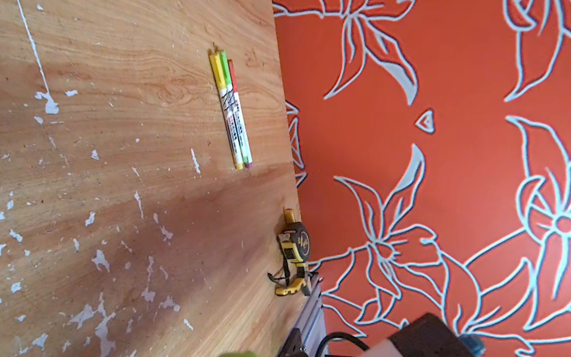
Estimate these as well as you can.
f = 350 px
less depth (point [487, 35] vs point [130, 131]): point [130, 131]
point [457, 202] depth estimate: 75 centimeters
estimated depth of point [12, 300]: 17 centimeters
